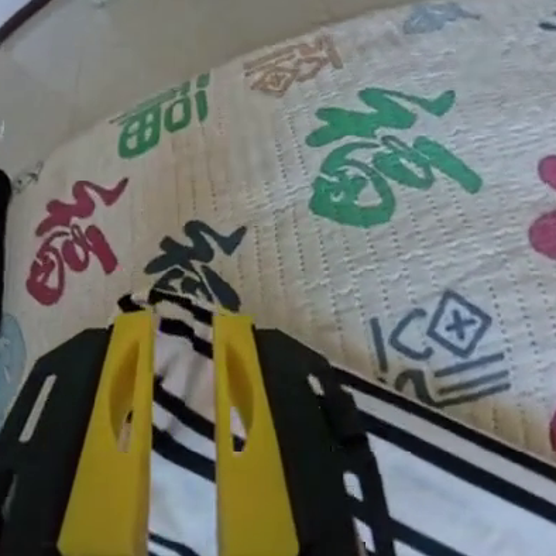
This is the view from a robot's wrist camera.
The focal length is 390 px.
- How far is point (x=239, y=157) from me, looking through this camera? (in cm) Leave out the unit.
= 25.5
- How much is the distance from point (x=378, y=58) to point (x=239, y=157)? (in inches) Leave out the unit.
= 4.7
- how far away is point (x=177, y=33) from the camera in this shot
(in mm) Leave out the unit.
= 1033
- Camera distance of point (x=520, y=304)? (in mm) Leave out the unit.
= 172
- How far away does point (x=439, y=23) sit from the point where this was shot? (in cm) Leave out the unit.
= 24.9
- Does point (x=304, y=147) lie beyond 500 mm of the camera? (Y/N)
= N
